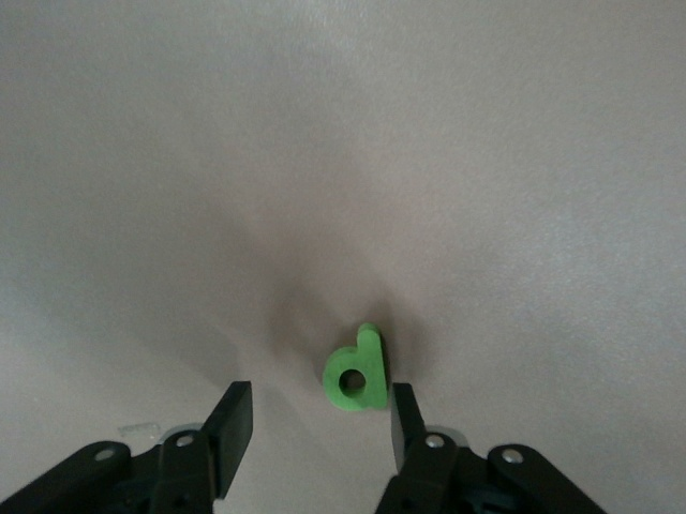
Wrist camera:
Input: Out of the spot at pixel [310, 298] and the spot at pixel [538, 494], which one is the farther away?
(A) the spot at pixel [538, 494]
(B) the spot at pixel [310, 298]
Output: B
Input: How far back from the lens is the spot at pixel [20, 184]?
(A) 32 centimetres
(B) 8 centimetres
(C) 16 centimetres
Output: C
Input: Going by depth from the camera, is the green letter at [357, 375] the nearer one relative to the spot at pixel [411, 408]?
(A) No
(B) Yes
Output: A
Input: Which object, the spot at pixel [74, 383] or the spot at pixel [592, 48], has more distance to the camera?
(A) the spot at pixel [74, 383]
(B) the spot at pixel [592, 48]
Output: A
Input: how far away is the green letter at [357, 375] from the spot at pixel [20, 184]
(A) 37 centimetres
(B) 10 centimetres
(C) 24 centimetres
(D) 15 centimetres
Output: D
